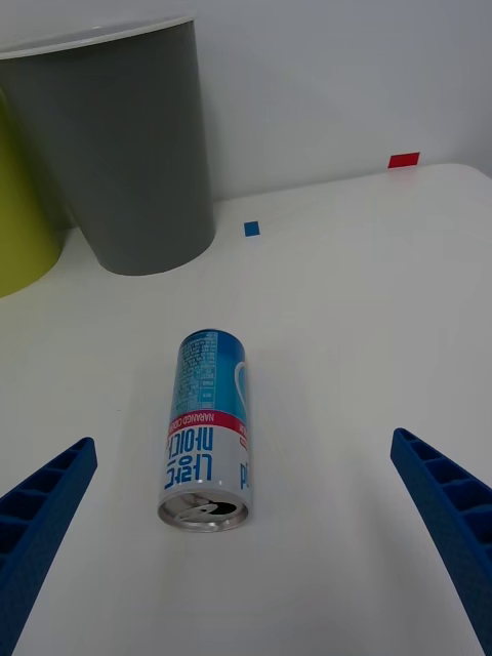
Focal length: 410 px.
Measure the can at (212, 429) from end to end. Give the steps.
True size ≈ 13.6 cm
Edges: (201, 531), (224, 332)
Size in the image = sqrt((224 - 201)^2 + (531 - 332)^2) = 200 px
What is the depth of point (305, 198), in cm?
57.0
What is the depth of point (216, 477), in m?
0.219
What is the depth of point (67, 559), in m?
0.244
